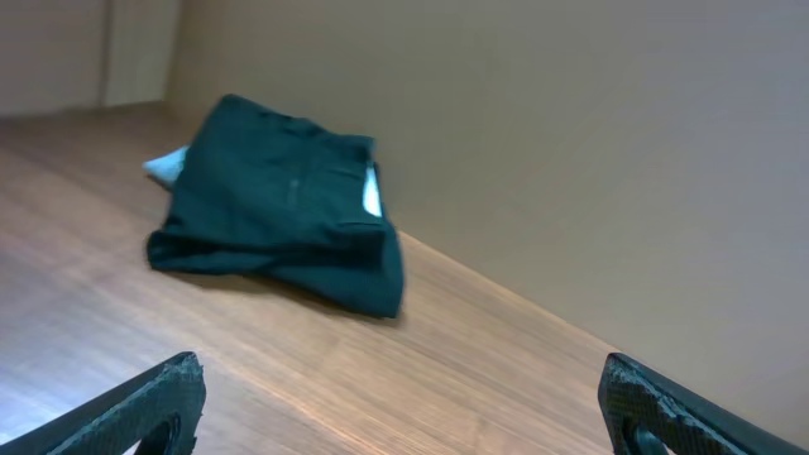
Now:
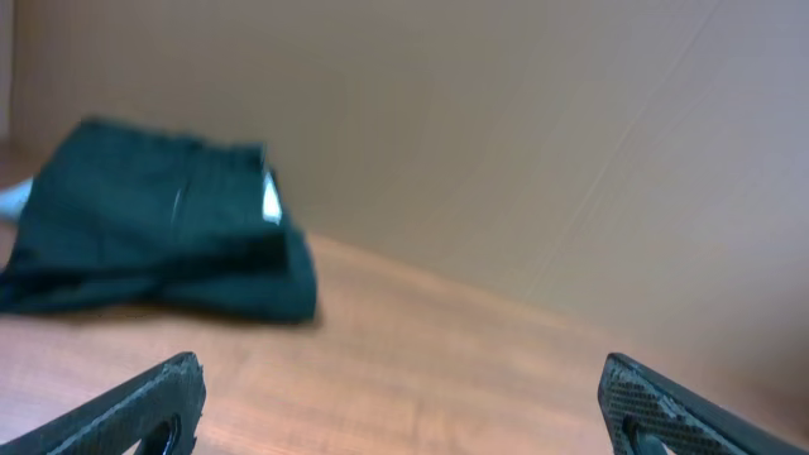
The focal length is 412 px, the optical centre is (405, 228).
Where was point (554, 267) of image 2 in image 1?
[639, 308]
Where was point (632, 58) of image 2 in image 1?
[781, 106]
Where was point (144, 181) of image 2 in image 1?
[269, 165]
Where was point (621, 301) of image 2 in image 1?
[708, 358]
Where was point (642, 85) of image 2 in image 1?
[787, 136]
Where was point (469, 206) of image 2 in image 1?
[561, 231]
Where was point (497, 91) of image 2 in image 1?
[615, 121]
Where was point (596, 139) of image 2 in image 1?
[716, 186]
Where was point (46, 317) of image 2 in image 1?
[183, 275]
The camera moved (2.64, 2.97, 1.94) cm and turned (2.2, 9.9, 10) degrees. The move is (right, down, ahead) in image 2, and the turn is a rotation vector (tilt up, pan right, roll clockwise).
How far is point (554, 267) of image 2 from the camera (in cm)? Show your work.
In image 1: (639, 308)
Lens distortion: small
Corrected for the turn = (639, 308) rotated by (-2.2, -9.9, -10) degrees = (564, 284)
Parallax in y = 284 - 267 = 17 px
Pixels from centre = 284 - 228 = 56 px
Depth = (focal length * move down - pixels from centre * move ahead) / parallax = (412 * 2.97 - 56 * 1.94) / 17 = (1223.64 - 108.64) / 17 = 1115 / 17 = 65.6 cm
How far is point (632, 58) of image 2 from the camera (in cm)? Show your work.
In image 1: (781, 106)
Lens distortion: small
Corrected for the turn = (781, 106) rotated by (-2.2, -9.9, -10) degrees = (643, 87)
Parallax in y = 87 - 58 = 29 px
Pixels from centre = 87 - 228 = -141 px
Depth = (focal length * move down - pixels from centre * move ahead) / parallax = (412 * 2.97 - (-141) * 1.94) / 29 = (1223.64 - (-273.54)) / 29 = 1497.18 / 29 = 51.6 cm
